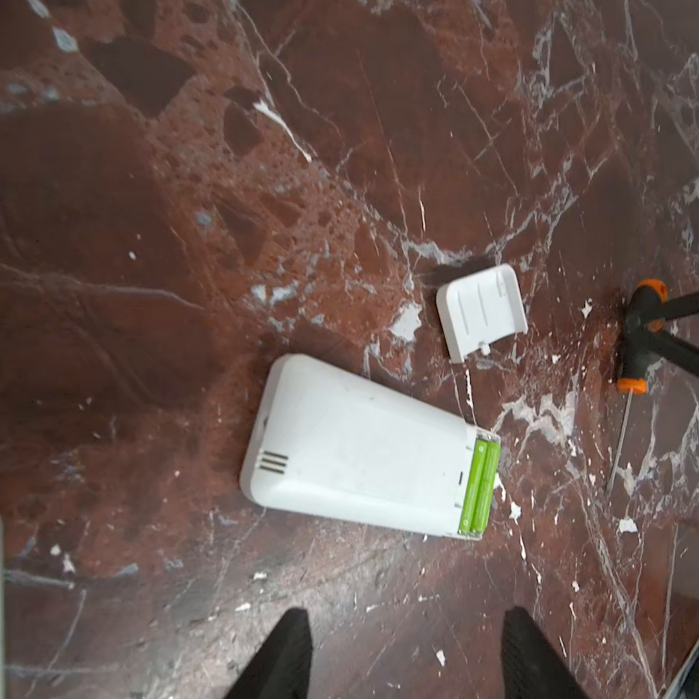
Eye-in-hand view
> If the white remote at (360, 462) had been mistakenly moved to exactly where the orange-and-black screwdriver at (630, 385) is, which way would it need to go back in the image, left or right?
left
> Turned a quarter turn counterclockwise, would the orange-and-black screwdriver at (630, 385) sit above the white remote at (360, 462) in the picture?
yes
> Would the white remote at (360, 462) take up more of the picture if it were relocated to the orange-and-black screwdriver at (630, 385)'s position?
no
